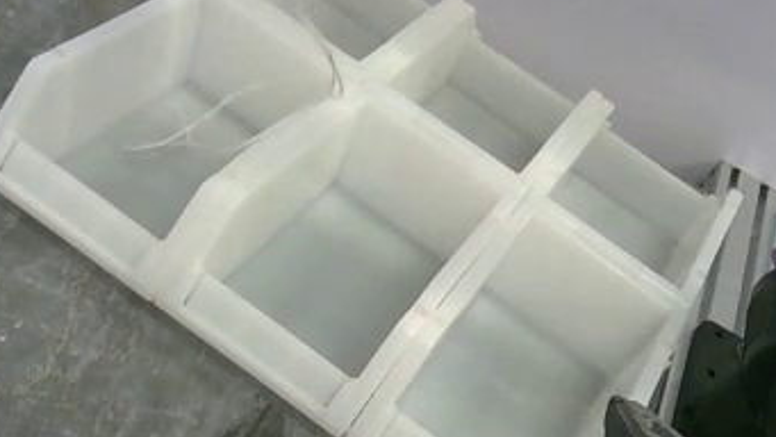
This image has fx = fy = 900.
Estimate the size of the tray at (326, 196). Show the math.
Actual size ≈ 36.1 cm
Edges: (121, 13), (649, 397)
Apparent size = √((649 - 121)² + (397 - 13)²) = 653 px
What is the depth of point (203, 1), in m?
0.541
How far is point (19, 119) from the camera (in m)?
0.453
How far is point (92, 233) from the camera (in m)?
0.455
